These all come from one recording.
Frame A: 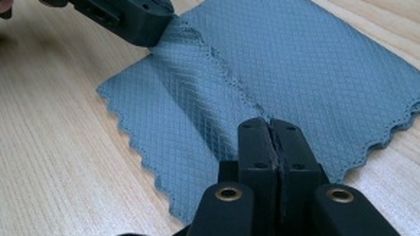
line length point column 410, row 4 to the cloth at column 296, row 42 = 7.1 centimeters
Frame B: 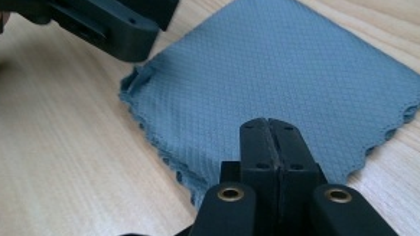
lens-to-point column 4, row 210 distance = 16.0 centimeters
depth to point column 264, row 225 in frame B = 7.4 centimeters
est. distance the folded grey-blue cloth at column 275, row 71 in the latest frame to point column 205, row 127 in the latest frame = 5.0 centimeters
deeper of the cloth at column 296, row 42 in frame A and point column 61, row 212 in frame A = the cloth at column 296, row 42 in frame A
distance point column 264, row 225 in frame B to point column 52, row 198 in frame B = 12.4 centimeters
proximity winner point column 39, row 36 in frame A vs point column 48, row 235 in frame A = point column 48, row 235 in frame A
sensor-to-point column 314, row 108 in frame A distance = 13.3 centimeters
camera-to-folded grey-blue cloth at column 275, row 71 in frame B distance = 17.1 centimeters
